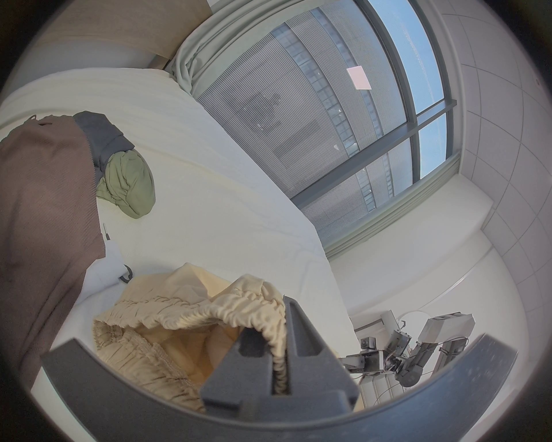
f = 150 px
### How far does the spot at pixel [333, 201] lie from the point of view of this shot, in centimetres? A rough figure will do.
Approximately 158 centimetres.

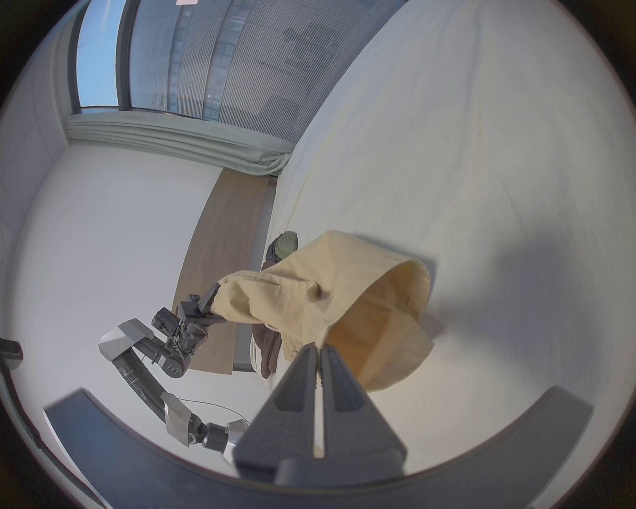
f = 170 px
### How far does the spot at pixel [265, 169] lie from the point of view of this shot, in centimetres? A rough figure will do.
Approximately 122 centimetres.

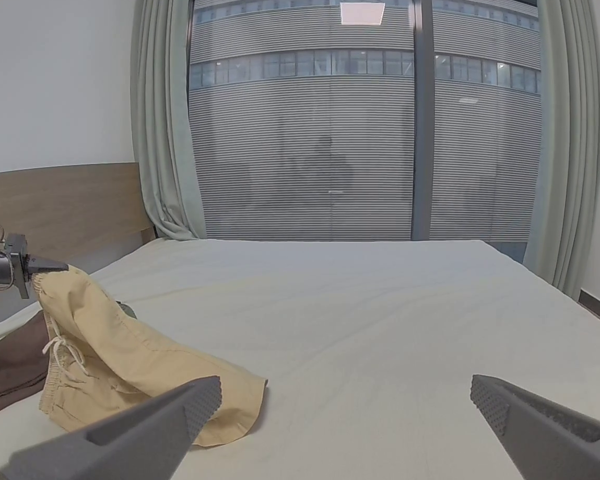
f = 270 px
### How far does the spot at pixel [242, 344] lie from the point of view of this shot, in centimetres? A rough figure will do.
Approximately 61 centimetres.

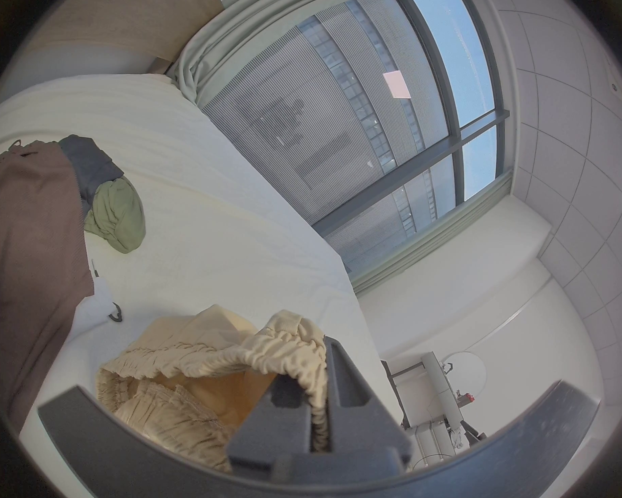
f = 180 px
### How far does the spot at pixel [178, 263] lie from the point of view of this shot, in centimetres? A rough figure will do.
Approximately 29 centimetres.

